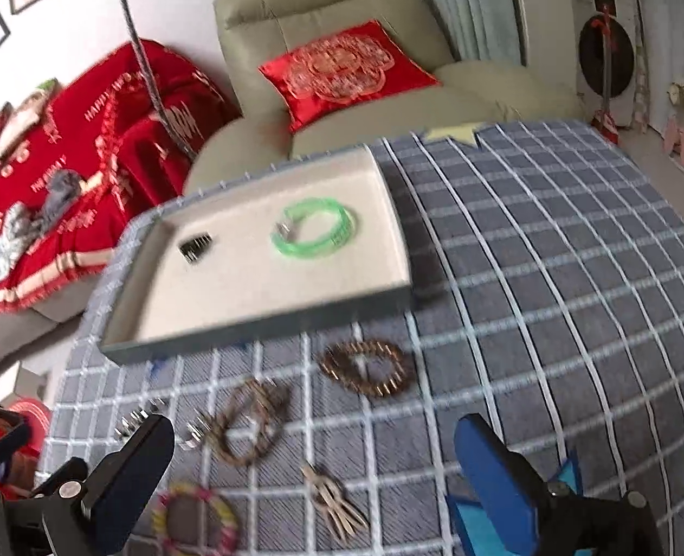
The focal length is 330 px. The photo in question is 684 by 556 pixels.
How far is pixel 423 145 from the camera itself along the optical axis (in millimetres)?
392

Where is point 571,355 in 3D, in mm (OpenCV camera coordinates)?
(157, 45, 182)

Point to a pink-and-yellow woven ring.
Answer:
(194,524)

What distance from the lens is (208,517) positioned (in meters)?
0.165

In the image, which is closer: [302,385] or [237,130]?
[302,385]

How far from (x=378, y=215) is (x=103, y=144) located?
3.444ft

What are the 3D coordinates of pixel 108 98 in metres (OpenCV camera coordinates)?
(-0.997, -0.851, 1.058)

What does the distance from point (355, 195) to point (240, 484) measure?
0.935 feet

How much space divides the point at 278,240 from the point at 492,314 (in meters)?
0.196

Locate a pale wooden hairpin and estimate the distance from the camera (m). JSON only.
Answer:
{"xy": [335, 502], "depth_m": 0.159}

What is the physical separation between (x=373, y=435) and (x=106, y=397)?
26.3 cm

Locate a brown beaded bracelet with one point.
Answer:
[368, 367]

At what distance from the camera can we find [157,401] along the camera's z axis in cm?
23.8

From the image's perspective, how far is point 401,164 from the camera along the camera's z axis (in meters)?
0.370

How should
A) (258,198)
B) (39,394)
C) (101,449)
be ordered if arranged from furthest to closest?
1. (39,394)
2. (258,198)
3. (101,449)

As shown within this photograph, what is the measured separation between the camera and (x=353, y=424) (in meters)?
0.192

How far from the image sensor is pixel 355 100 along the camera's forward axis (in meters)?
0.755

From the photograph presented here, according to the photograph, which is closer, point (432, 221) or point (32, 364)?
point (432, 221)

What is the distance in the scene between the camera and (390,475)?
165 millimetres

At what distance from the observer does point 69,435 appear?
0.233 m
